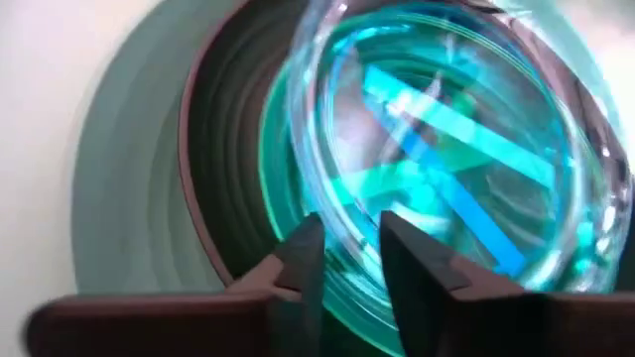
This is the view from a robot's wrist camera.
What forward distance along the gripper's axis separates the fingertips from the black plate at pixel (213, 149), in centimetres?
2.3 cm more.
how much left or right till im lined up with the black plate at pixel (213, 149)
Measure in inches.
Just about 2.0 in to the left.
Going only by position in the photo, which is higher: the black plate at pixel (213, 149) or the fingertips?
The black plate at pixel (213, 149) is higher in the photo.
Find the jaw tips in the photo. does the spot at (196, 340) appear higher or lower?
The spot at (196, 340) is lower in the photo.
